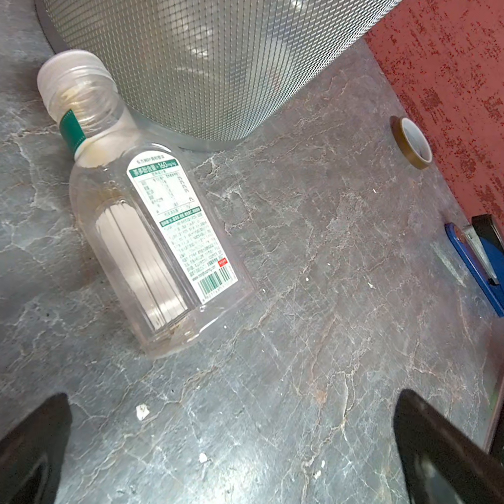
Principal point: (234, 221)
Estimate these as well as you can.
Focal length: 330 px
Operator: What would the coordinates of the tape roll be in the camera's reference frame (x right, y down, z forward), in cm?
Robot: (30.6, -13.6, 56.7)
Operator: In the camera's frame, with x right, y down, z forward, what is the (x, y, z) position of the blue stapler in cm?
Robot: (37.4, 2.7, 49.9)
Operator: Suppose the camera sits at the origin with axes x right, y down, z forward. Where, in cm, is the white label?
Robot: (-3.9, -2.4, 16.8)
